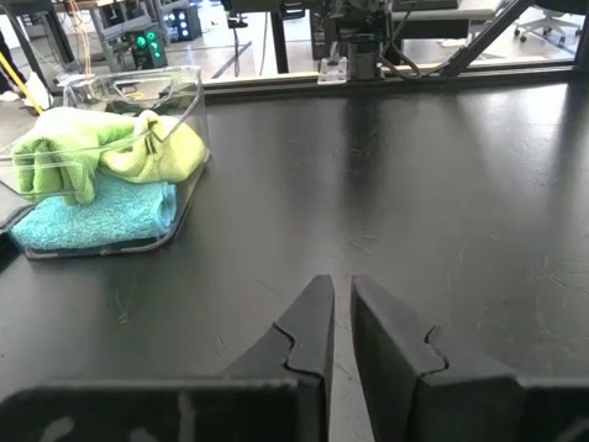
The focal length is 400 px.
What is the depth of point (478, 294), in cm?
29.7
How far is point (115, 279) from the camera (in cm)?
35.0
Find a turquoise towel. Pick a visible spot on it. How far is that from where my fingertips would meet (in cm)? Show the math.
Where the fingertips would meet: pixel (342, 295), depth ≈ 11.0 cm
Turquoise towel: pixel (131, 214), depth ≈ 37.1 cm
Ahead = object depth - fingertip depth = 37.1 - 11.0 = 26.1 cm
Right of the fingertips ≈ -17.2 cm
Down from the fingertips ≈ -3.0 cm
Total distance = √(ahead² + right² + down²) = √(26.1² + (-17.2)² + (-3.0)²) = 31.4 cm
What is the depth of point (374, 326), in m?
0.080
